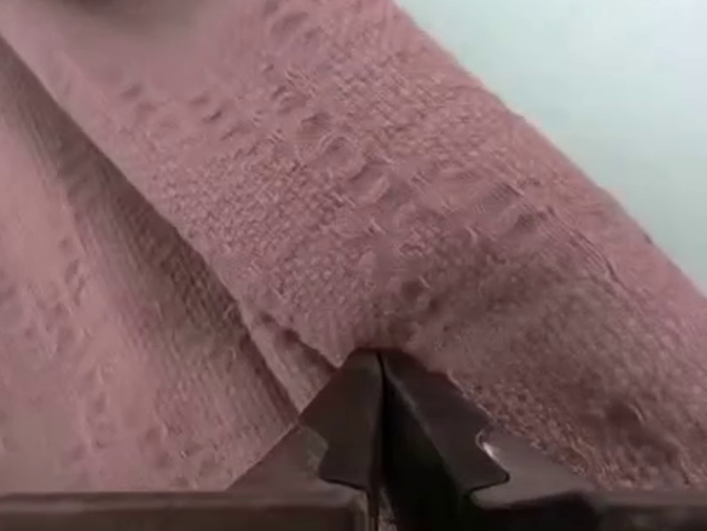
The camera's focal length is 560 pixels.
Question: distance from camera to the surface at x=368, y=63? Answer in a sentence.
Answer: From the viewpoint of this photo, the surface at x=368, y=63 is 127mm away.

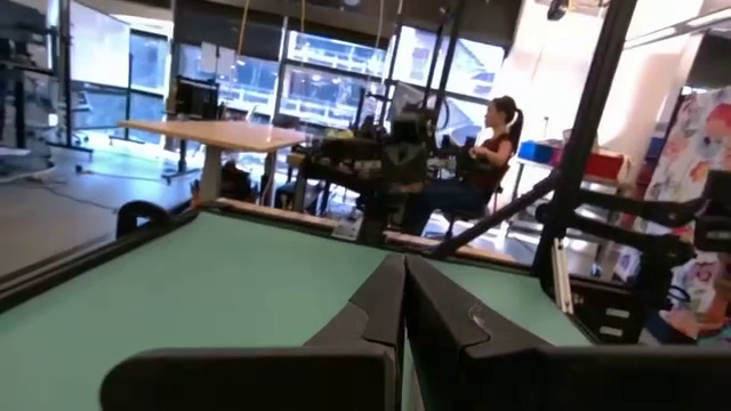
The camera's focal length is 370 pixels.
Question: distance from camera to the surface at x=250, y=142? Answer in a sentence.
Answer: From the viewpoint of this photo, the surface at x=250, y=142 is 2130mm away.

